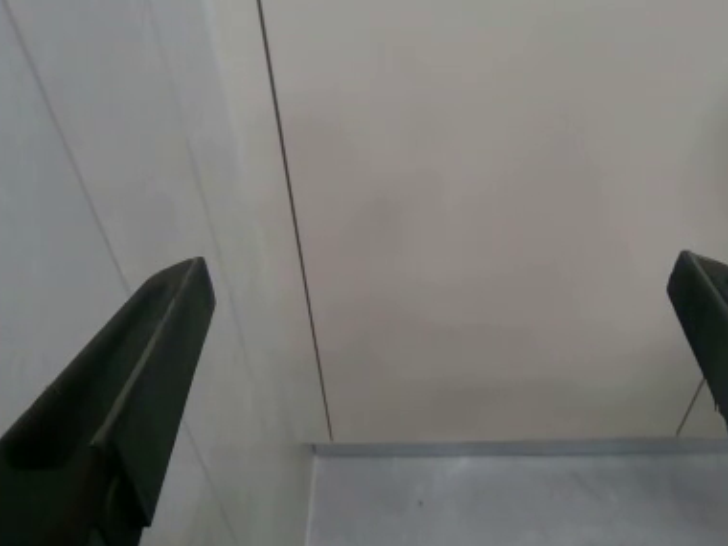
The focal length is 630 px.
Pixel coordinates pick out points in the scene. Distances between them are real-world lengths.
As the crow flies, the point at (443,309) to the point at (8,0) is 43 cm.
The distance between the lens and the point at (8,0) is 20 cm.
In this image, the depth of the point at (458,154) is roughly 45 cm.
